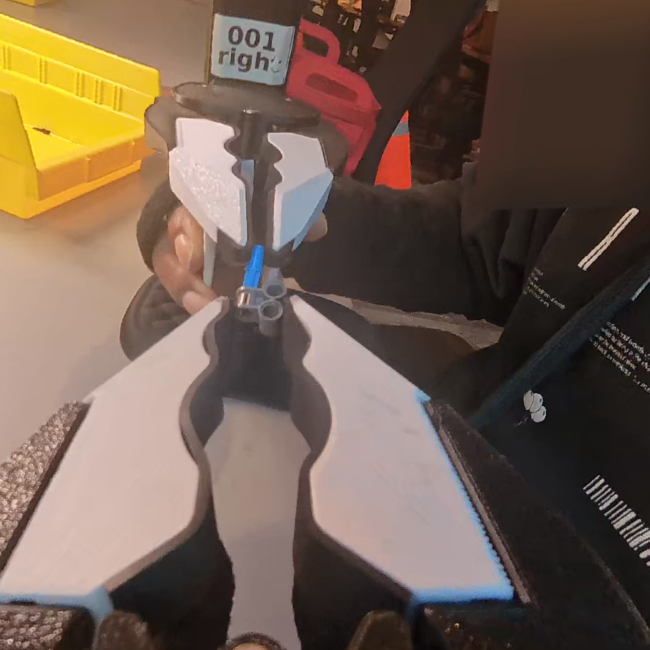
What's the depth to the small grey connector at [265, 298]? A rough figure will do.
Approximately 6 in.
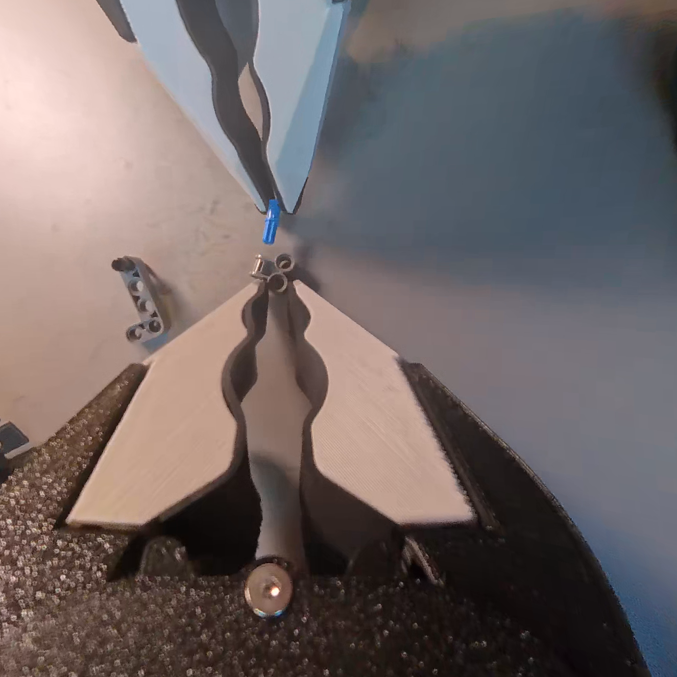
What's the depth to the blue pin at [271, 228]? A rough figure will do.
Approximately 6 in.
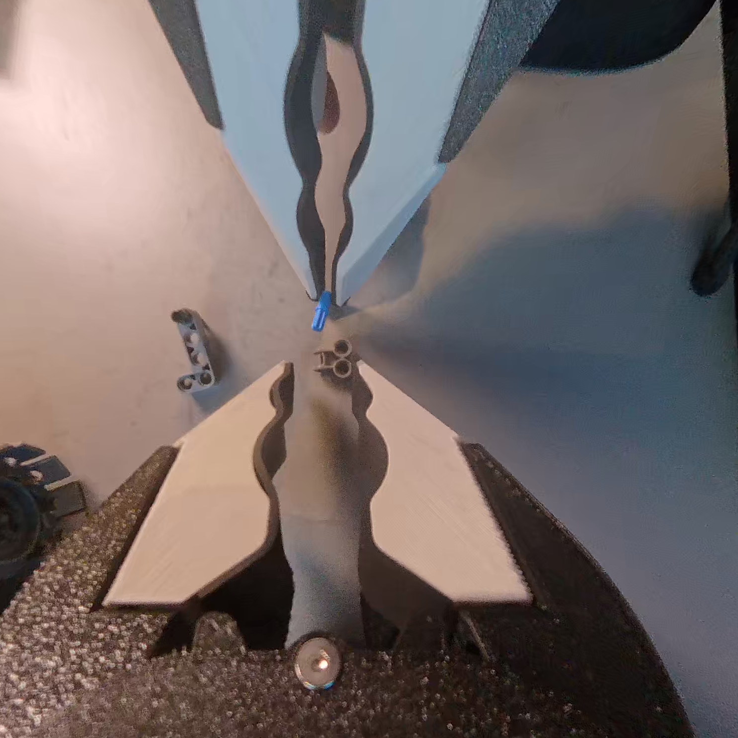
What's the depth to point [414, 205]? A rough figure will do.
Approximately 5 in.
